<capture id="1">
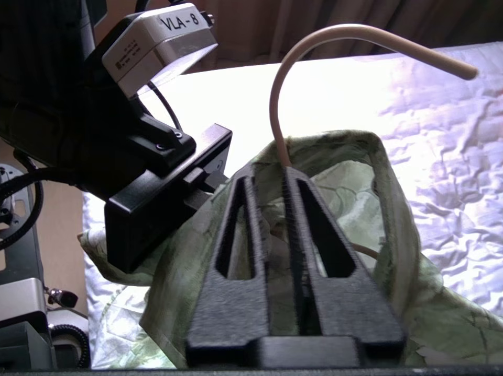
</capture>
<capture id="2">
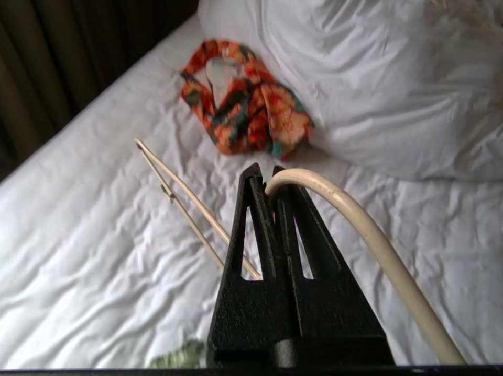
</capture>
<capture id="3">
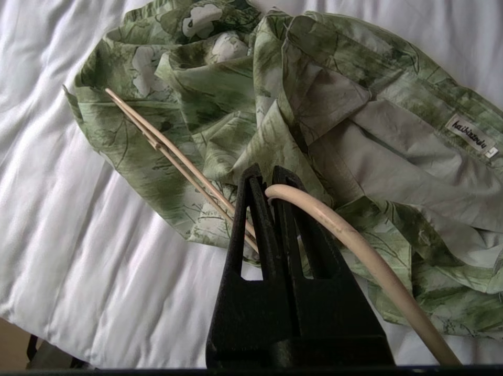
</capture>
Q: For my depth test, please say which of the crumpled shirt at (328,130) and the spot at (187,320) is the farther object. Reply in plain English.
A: the spot at (187,320)
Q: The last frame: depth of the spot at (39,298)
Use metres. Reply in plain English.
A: Roughly 0.417 m.
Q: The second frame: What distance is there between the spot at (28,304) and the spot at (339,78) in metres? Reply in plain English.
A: Around 0.779 m, point to point.
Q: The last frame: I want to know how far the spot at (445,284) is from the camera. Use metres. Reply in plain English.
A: It's 0.323 m away.
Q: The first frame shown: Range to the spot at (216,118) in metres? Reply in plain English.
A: 0.737 m or so.
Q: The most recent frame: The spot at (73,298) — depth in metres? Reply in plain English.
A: It's about 0.411 m away.
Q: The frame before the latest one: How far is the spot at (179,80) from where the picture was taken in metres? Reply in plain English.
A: It's 0.976 m away.
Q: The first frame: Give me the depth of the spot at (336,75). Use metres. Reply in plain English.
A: 0.843 m from the camera.
